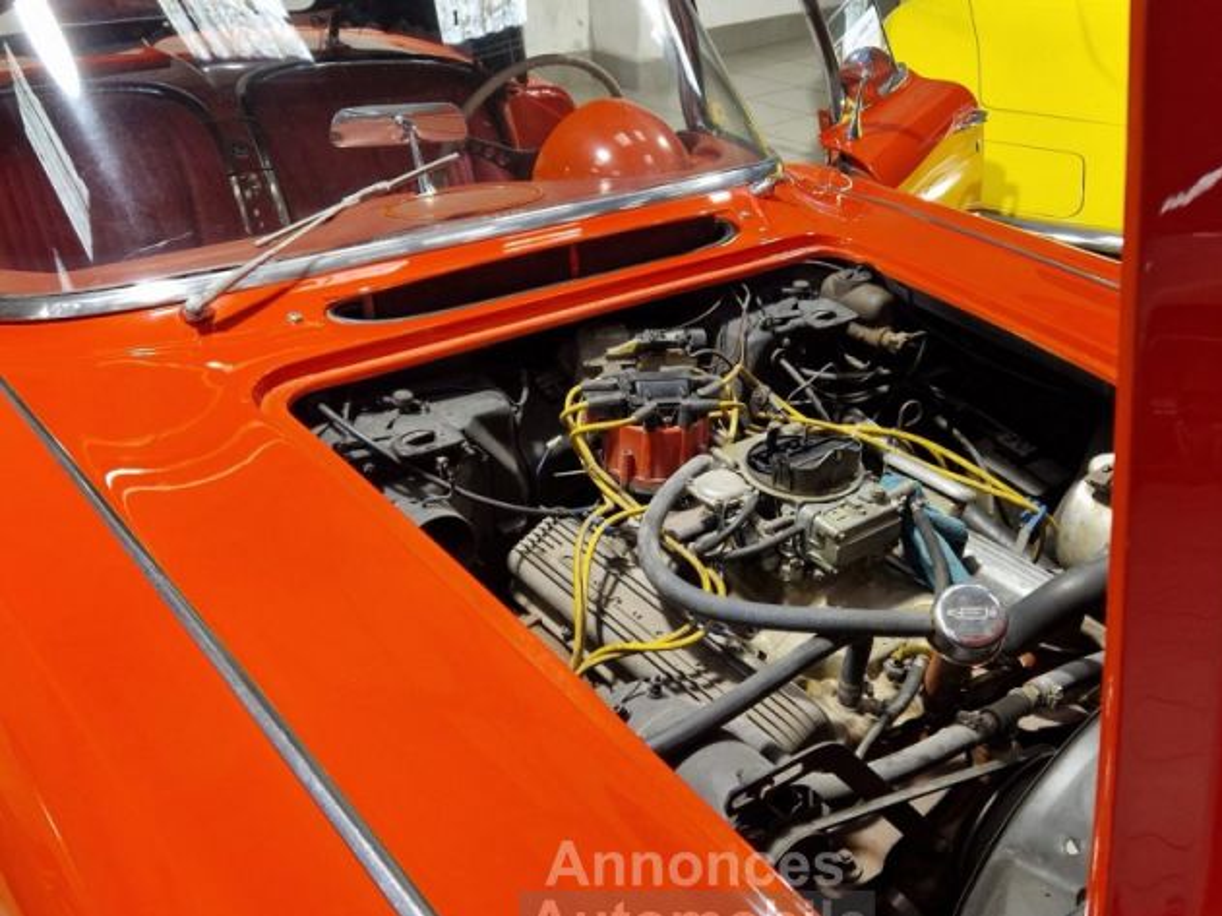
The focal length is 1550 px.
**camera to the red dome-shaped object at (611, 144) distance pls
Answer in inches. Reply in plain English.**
The camera sees the red dome-shaped object at (611, 144) at a depth of 104.0 in.

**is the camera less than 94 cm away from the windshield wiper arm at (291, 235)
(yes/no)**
no

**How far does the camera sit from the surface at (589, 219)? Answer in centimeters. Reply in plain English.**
The z-distance from the camera to the surface at (589, 219) is 242.3 cm.

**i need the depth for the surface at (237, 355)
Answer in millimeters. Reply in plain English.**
The distance from the camera to the surface at (237, 355) is 2043 mm.

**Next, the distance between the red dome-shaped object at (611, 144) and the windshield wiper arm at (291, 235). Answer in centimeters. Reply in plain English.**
Taking depth into account, the red dome-shaped object at (611, 144) and the windshield wiper arm at (291, 235) are 65.4 cm apart.

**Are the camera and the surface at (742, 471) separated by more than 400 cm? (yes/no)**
no

